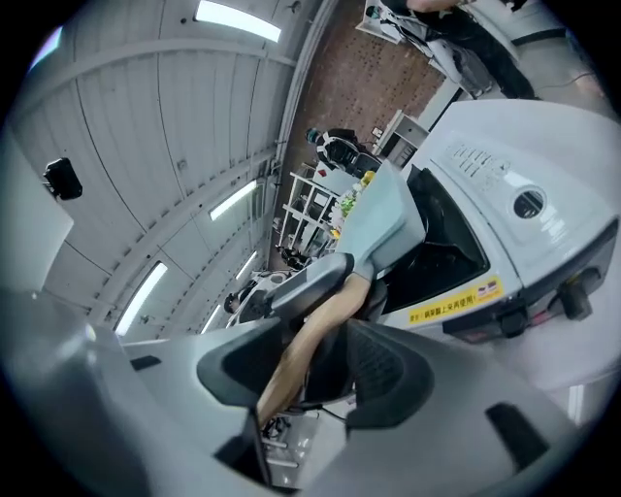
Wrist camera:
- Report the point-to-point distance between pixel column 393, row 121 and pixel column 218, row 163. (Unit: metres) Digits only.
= 3.06
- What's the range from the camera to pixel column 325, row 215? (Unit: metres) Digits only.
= 3.58
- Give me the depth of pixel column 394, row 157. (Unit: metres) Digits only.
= 2.37
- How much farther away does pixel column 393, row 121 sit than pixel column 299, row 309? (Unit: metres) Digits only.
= 1.67
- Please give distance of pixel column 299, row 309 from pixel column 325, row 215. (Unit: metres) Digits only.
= 3.55
